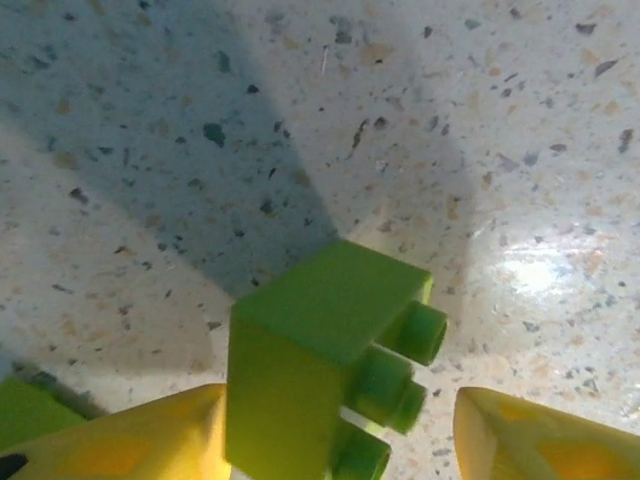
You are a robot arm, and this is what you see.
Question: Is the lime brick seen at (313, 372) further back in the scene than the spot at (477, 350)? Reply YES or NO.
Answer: NO

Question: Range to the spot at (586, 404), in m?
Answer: 0.109 meters

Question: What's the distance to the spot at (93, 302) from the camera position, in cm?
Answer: 9.6 centimeters

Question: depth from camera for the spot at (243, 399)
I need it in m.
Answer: 0.079 meters

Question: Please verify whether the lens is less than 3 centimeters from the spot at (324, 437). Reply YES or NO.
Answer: NO

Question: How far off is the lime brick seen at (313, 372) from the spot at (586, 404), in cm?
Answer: 7.8 centimeters

